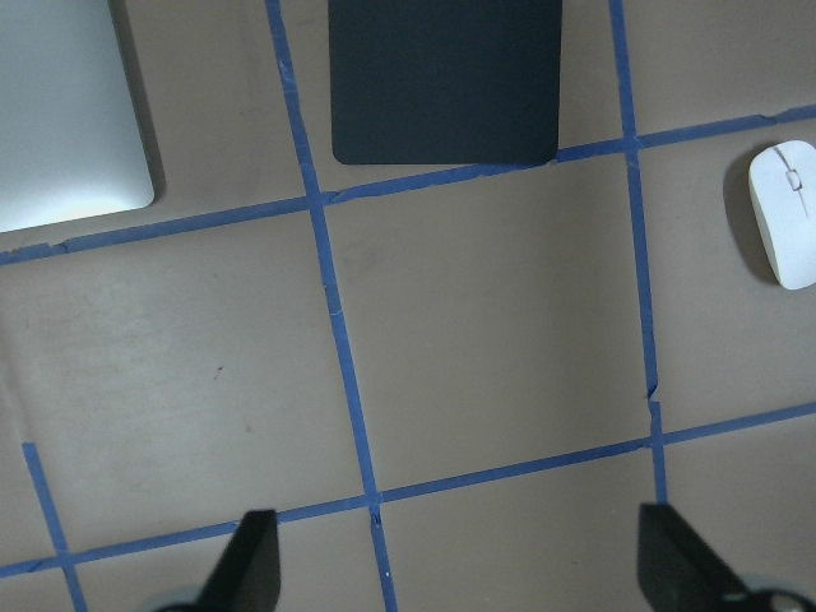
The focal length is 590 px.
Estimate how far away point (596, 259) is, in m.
0.456
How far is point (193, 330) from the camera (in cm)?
44.0
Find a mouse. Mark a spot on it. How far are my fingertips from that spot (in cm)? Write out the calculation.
Where the fingertips would meet: pixel (455, 523), depth ≈ 16.0 cm
Mouse: pixel (783, 171), depth ≈ 43.5 cm
Ahead = object depth - fingertip depth = 43.5 - 16.0 = 27.5 cm
Right of the fingertips ≈ 26.2 cm
Down from the fingertips ≈ -15.7 cm
Straight-line distance = sqrt(ahead^2 + right^2 + down^2) = sqrt(27.5^2 + 26.2^2 + (-15.7)^2) = 41.1 cm
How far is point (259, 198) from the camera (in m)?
0.426
